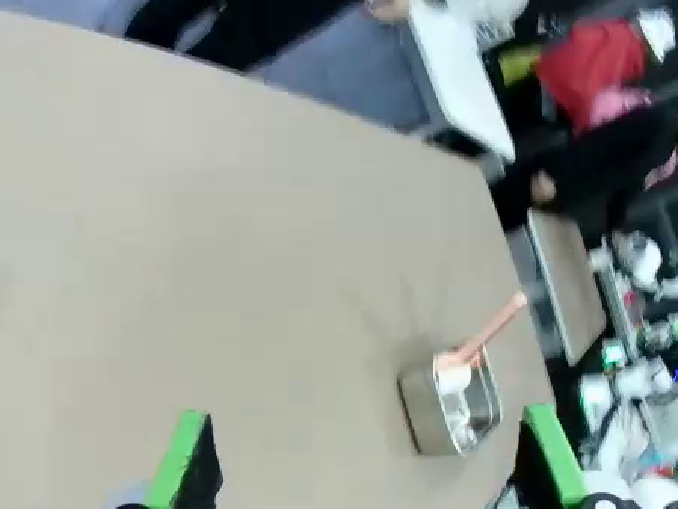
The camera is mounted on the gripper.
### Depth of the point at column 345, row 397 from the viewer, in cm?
roughly 54.9 cm

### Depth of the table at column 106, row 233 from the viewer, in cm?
roughly 38.5 cm

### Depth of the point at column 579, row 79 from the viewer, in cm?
roughly 236.7 cm

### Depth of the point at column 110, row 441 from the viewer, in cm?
roughly 32.8 cm

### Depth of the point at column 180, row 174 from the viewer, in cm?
roughly 46.8 cm

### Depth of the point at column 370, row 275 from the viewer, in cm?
roughly 67.1 cm

